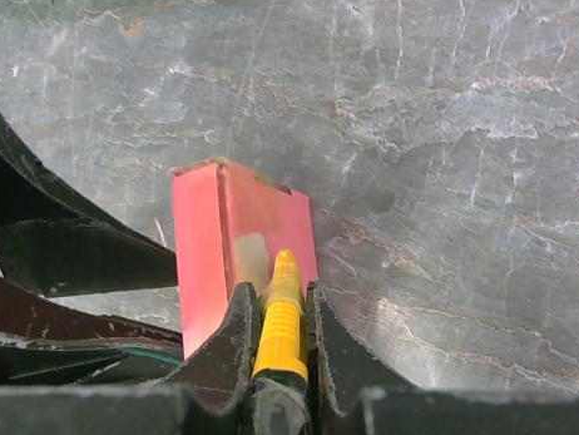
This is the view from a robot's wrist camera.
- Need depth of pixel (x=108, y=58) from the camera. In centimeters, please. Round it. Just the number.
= 34
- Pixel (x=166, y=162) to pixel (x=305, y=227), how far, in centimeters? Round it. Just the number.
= 12
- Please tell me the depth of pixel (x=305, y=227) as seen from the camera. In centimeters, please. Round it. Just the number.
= 23
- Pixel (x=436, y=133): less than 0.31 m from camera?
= Yes.
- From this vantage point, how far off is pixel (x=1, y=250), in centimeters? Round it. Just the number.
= 19
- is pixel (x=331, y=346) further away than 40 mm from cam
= Yes.
